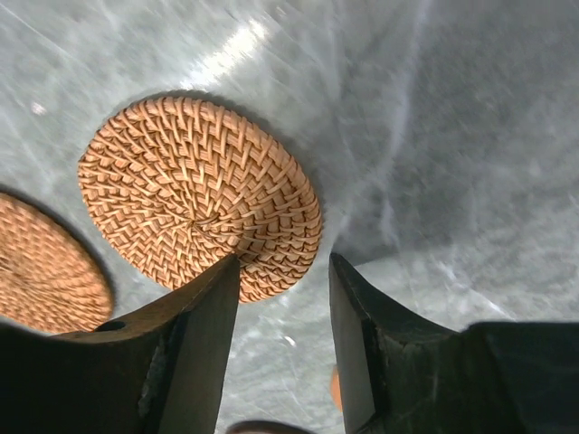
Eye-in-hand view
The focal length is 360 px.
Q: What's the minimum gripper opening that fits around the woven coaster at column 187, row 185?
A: 9.4 centimeters or so.
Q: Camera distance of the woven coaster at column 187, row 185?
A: The camera is 13.4 centimeters from the woven coaster at column 187, row 185.
